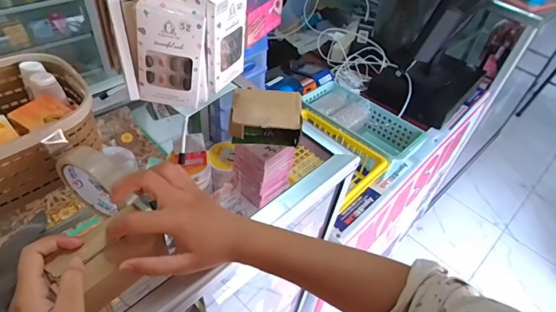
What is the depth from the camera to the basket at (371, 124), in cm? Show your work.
Opposite edges: (313, 90), (415, 149)
Physical size parallel to the image plane ≈ 28.9 cm
Size in the image = √((415 - 313)² + (149 - 90)²) = 118 px
Focal length ≈ 360 px
Depth = focal length × physical size / size in the image = 360 × 28.9 / 118 = 88.2 cm
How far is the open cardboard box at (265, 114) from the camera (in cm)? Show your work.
Opposite edges: (229, 117), (302, 117)
Physical size parallel to the image plane ≈ 10.8 cm
Size in the image = 302 - 229 = 73 px
Depth = focal length × physical size / size in the image = 360 × 10.8 / 73 = 53.3 cm
